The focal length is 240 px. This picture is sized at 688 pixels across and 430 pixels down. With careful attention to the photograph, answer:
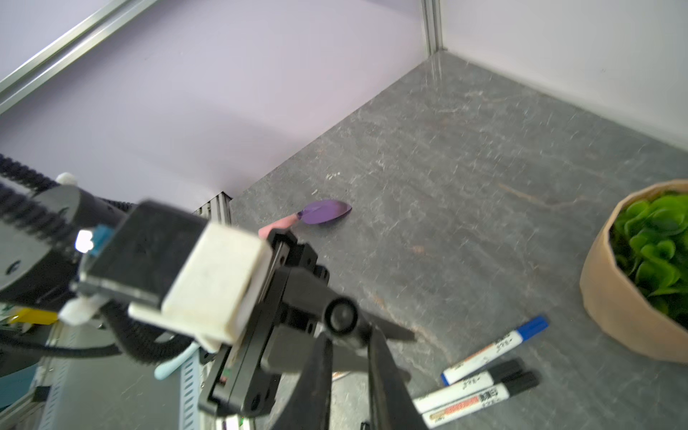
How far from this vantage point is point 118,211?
0.139 m

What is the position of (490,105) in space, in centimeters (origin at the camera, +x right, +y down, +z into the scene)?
(28.9, -19.4, 49.2)

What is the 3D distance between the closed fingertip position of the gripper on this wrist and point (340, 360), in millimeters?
42

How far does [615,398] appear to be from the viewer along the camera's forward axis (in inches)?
9.49

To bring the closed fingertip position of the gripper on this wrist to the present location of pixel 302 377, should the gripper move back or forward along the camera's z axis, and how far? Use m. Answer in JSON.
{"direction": "back", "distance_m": 0.027}

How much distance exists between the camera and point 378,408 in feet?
0.215

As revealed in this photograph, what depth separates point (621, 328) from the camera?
9.07 inches

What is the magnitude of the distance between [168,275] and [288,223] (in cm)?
44.2

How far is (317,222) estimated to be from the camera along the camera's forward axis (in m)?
0.474

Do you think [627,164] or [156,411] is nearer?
[627,164]

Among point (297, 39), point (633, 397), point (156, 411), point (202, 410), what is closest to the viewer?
point (202, 410)

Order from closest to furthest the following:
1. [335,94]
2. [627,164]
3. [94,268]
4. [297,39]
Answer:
[94,268]
[627,164]
[297,39]
[335,94]

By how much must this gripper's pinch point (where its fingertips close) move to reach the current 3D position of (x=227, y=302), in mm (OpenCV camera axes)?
(-37, -22, -19)

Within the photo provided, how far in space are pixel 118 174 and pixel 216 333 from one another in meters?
0.701

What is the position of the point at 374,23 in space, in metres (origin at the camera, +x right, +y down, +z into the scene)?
(0.063, -0.416, 0.584)

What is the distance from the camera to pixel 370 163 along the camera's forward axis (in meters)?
0.537

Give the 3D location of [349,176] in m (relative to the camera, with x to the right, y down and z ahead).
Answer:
(0.004, -0.065, 0.542)

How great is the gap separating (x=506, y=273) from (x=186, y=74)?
2.199 feet

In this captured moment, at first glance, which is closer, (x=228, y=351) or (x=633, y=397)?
(x=228, y=351)

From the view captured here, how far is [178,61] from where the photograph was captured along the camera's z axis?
0.482 metres

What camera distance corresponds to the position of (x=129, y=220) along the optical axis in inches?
3.09

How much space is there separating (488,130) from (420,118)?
0.144 meters

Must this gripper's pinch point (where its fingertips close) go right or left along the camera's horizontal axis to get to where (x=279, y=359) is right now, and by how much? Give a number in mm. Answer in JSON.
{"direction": "left", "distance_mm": 35}

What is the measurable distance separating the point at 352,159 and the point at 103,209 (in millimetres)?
468

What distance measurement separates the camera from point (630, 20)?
0.330 metres

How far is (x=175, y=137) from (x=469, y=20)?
724 mm

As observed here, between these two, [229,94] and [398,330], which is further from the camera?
[229,94]
